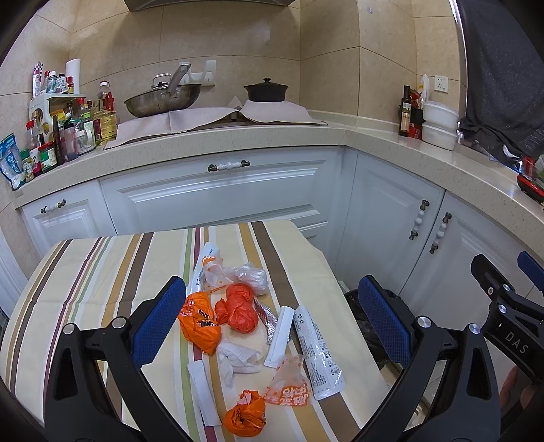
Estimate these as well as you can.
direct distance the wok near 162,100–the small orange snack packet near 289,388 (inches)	31
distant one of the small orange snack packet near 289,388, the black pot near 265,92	black pot
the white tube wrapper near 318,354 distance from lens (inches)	9
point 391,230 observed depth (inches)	23
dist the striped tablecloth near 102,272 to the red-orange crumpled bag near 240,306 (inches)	13
